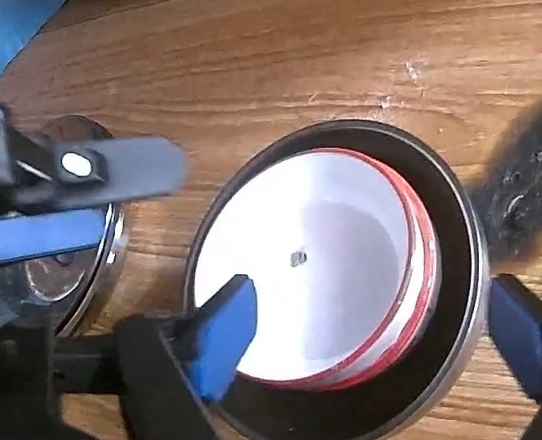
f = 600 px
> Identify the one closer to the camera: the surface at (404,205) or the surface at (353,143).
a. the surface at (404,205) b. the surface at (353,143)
a
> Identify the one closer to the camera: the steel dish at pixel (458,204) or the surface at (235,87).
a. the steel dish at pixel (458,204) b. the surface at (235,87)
a
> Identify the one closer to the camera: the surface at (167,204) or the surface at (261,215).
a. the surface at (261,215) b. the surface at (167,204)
a
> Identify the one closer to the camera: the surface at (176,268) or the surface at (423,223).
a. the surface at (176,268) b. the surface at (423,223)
b
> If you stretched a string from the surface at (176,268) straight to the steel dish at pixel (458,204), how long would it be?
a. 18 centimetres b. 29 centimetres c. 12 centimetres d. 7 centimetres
a
